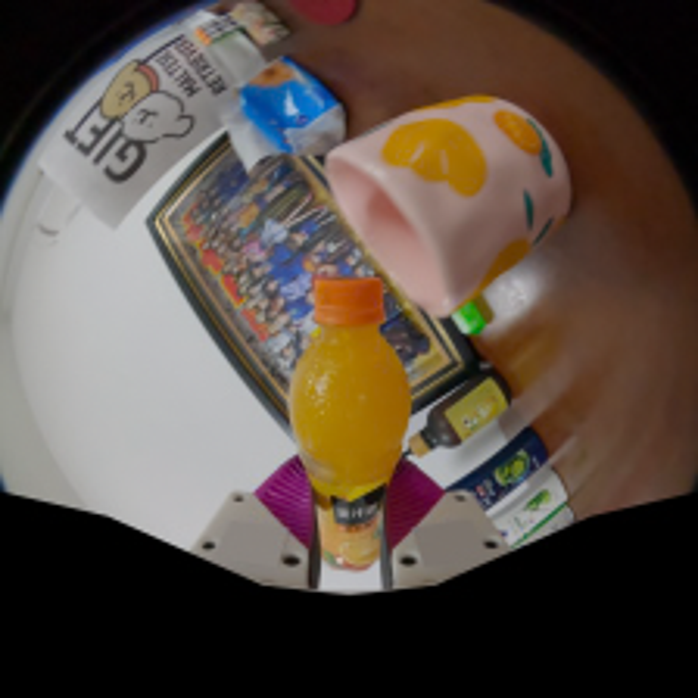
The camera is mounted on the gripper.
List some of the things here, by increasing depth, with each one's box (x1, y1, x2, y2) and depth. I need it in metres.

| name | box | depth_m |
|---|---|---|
| pink ceramic cup | [327, 97, 570, 318] | 0.071 |
| green plastic object | [452, 302, 486, 337] | 0.309 |
| brown bottle | [408, 368, 511, 458] | 0.353 |
| framed picture | [146, 137, 477, 430] | 0.414 |

